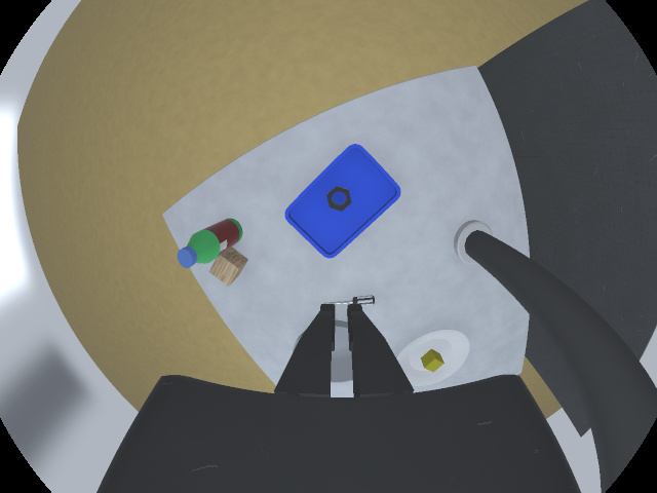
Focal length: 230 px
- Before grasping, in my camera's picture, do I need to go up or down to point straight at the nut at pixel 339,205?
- Up.
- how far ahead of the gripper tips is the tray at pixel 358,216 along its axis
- 0.290m.
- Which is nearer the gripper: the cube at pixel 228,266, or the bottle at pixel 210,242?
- The bottle.
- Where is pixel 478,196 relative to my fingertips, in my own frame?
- Right: 0.284m, then up: 0.040m, then forward: 0.288m.
